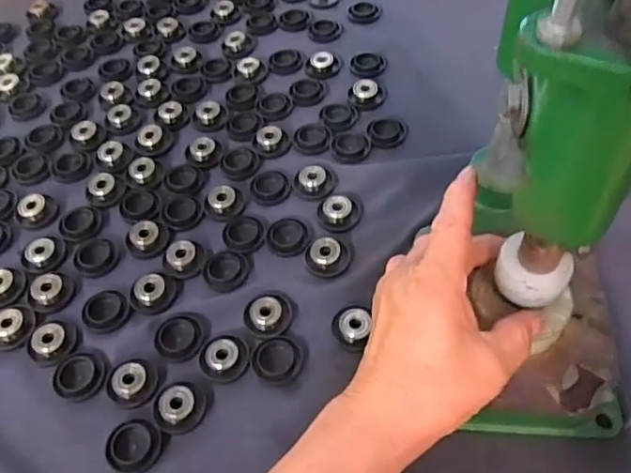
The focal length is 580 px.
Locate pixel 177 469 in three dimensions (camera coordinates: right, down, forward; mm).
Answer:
(-83, 140, 347)

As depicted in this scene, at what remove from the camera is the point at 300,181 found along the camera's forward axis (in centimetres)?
45.8

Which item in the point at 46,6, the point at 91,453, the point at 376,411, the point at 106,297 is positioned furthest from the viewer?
the point at 46,6

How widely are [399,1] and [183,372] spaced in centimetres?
44.8

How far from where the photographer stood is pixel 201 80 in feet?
1.813

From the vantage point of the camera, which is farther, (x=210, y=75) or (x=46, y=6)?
(x=46, y=6)

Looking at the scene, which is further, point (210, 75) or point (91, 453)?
point (210, 75)

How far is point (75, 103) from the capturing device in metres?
0.543

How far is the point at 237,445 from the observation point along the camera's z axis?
352mm

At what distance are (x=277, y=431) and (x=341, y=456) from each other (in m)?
0.095

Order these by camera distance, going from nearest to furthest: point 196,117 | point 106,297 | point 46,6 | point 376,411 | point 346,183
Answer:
point 376,411, point 106,297, point 346,183, point 196,117, point 46,6

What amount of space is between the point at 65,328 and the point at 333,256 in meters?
0.192

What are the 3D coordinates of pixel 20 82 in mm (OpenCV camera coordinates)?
(-287, -150, 562)

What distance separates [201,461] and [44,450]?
0.099m

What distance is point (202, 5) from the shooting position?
626mm

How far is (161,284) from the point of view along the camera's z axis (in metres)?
0.411

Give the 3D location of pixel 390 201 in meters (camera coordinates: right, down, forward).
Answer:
(0.057, -0.027, 0.442)

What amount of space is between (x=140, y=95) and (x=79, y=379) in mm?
279

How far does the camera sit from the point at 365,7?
23.39 inches

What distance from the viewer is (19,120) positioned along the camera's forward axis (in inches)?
20.95

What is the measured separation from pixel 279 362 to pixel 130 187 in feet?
0.663

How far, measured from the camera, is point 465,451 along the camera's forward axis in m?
0.332
